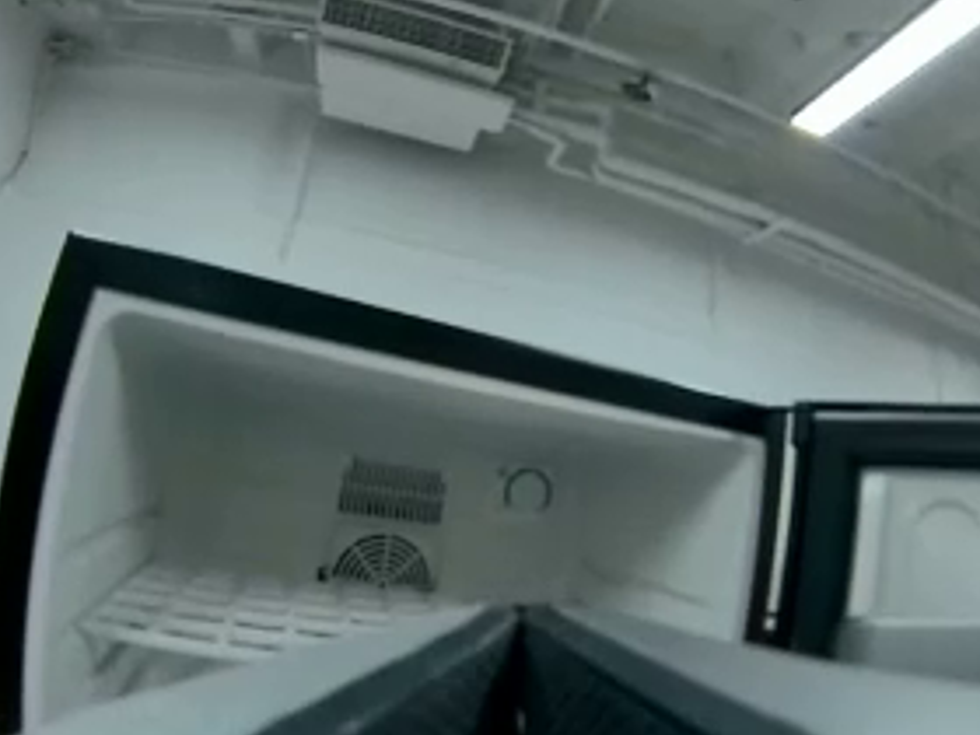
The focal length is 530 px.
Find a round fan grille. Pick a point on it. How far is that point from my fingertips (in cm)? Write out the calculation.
Where the fingertips would meet: pixel (523, 595), depth ~ 11.0 cm
Round fan grille: pixel (376, 565), depth ~ 42.6 cm
Ahead = object depth - fingertip depth = 42.6 - 11.0 = 31.6 cm
Right of the fingertips ~ -10.3 cm
Down from the fingertips ~ 12.7 cm
Distance = sqrt(ahead**2 + right**2 + down**2) = sqrt(31.6**2 + (-10.3)**2 + 12.7**2) = 35.6 cm
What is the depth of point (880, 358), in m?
3.456
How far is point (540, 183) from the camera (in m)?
3.058
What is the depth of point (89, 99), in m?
2.558
